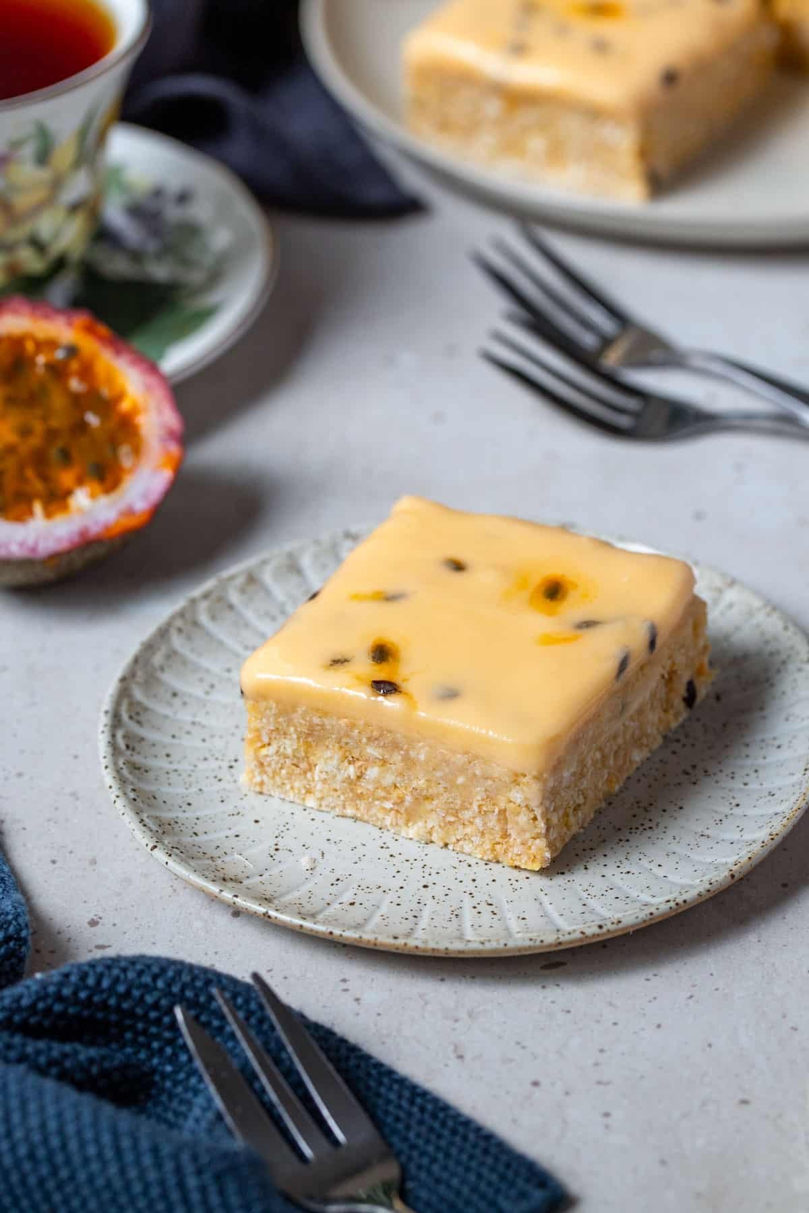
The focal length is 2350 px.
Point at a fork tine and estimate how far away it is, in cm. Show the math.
Location: (318, 1073)
Opposite edges: (253, 973), (386, 1149)
Apparent size = √((386 − 253)² + (1149 − 973)²) = 221 px
Real size ≈ 3.6 cm
Depth = focal length × real size ÷ apparent size = 2350 × 3.6 ÷ 221 = 38.3 cm
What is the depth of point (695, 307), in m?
0.595
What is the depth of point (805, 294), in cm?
59.8
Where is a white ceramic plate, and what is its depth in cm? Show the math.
Location: (226, 215)
Opposite edges: (174, 139), (238, 336)
Apparent size = √((238 − 174)² + (336 − 139)²) = 207 px
Real size ≈ 5.3 cm
Depth = focal length × real size ÷ apparent size = 2350 × 5.3 ÷ 207 = 60.2 cm
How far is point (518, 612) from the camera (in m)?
0.430
